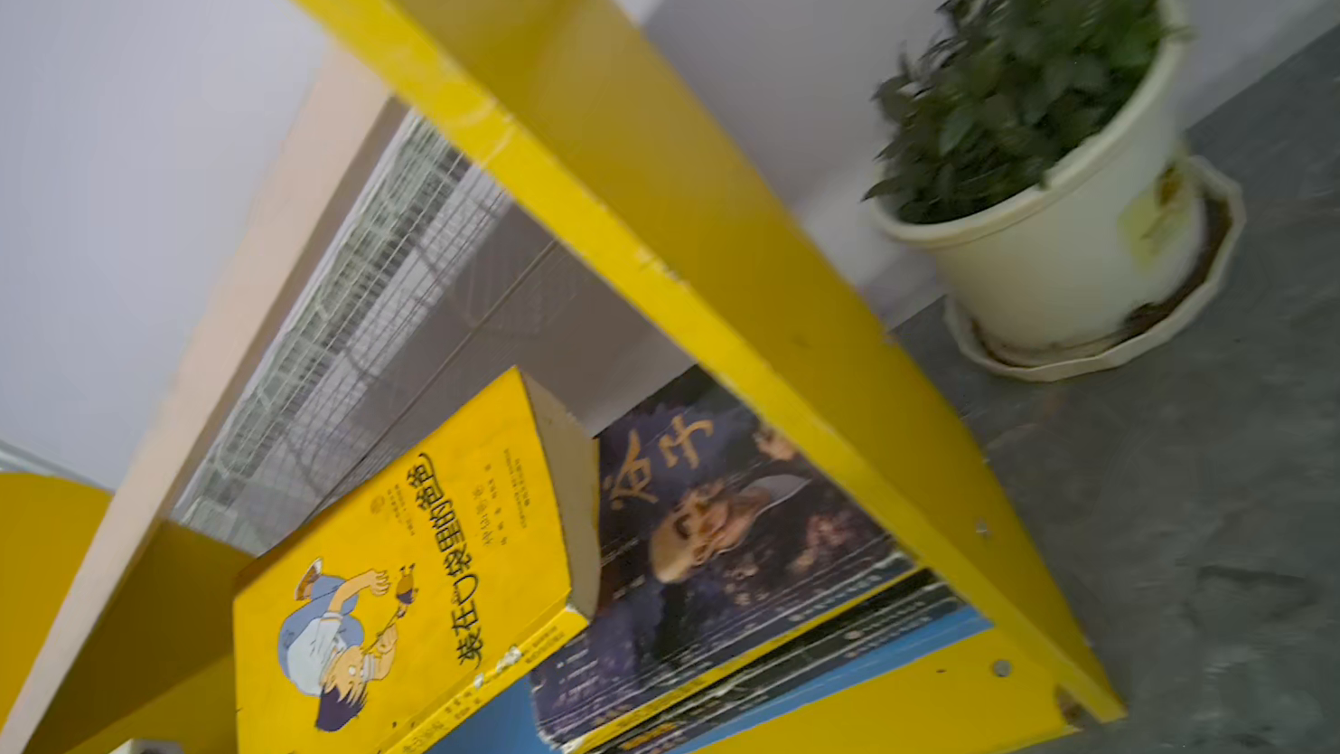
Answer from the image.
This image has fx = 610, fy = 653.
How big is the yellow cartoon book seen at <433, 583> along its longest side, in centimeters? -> 23.2 centimeters
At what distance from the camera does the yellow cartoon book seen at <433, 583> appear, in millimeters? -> 288 millimeters
